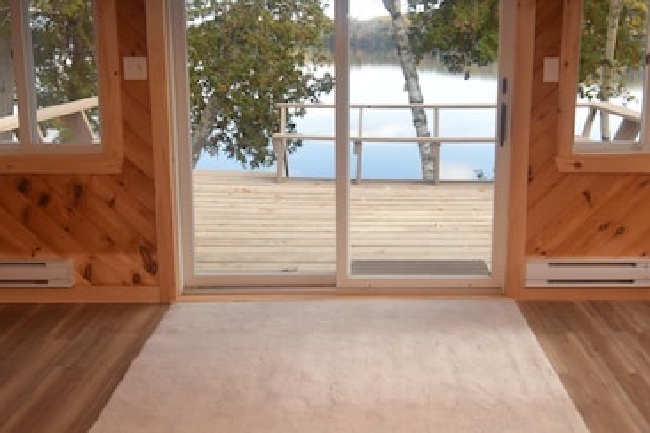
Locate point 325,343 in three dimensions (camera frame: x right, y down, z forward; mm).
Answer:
(9, 614, 3492)

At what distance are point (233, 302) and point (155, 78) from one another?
4.27 feet

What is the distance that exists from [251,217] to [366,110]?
1.44 m

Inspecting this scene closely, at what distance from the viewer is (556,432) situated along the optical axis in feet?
8.69

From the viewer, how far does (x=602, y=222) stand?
3.93m

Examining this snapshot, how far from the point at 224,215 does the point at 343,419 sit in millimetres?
3249

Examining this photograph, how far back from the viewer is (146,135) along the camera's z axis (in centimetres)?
391

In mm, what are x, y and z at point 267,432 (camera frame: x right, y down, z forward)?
(-211, 805, 2728)

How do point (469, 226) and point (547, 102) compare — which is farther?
point (469, 226)

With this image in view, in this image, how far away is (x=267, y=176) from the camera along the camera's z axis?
6883mm

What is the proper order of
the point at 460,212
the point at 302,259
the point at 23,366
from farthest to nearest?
the point at 460,212 > the point at 302,259 > the point at 23,366

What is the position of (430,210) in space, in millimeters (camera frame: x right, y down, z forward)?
(887, -54, 5882)

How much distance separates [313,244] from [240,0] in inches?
72.9

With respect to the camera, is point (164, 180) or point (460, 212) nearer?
point (164, 180)

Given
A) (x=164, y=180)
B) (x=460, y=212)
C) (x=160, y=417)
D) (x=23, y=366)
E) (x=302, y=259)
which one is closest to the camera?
(x=160, y=417)

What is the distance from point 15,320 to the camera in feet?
12.8

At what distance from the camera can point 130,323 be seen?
3831mm

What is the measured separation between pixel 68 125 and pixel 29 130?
202 millimetres

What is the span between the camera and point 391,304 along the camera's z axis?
3.97 m

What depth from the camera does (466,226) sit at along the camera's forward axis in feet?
18.0

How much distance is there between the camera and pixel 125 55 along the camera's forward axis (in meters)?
3.82

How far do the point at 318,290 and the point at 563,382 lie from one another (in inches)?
62.1

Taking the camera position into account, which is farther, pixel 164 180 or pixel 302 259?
pixel 302 259
